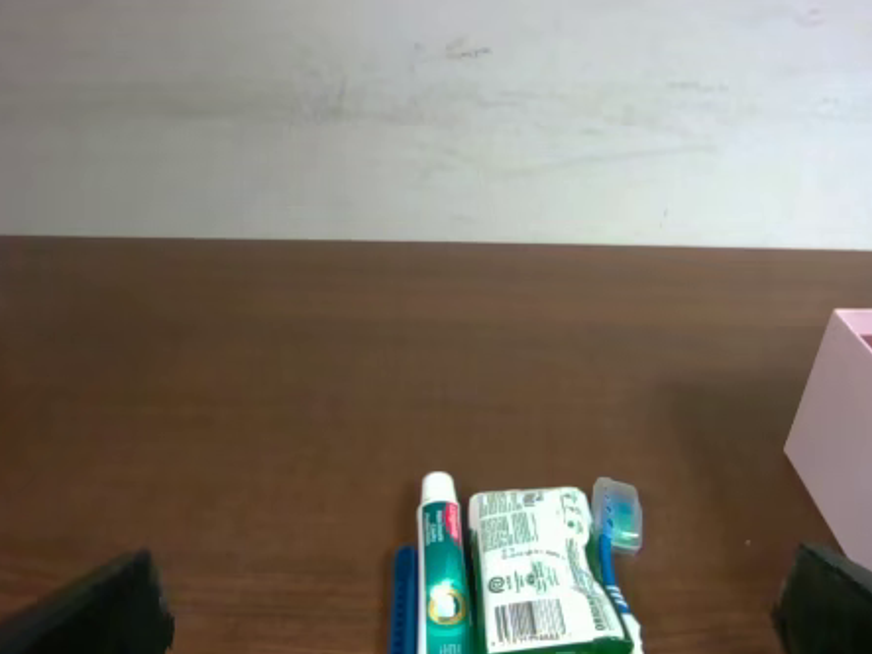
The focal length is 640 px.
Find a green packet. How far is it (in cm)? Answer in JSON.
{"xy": [552, 639], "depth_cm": 23.4}
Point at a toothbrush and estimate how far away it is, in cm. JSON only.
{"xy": [615, 497], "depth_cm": 32.0}
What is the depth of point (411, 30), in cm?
52.5
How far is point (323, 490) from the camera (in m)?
0.34
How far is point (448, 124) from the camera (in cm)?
56.5
